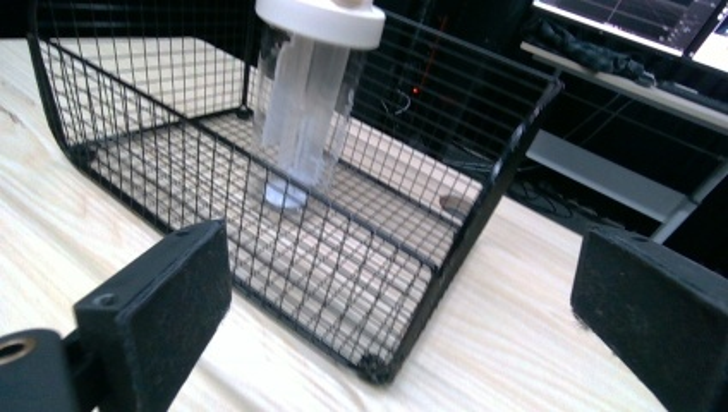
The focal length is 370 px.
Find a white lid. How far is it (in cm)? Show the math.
Position in the image: (344, 26)
Edge pixels: (272, 24), (383, 24)
Span in the image = 383 - 272 = 111 px
Actual span ≈ 7.3 cm
Distance = focal length × actual span / span in the image = 370 × 7.3 / 111 = 24.3 cm
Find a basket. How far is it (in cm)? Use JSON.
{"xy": [397, 189], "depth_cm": 40.8}
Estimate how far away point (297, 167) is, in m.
0.284
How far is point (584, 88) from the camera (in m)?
1.719
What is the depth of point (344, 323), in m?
0.257
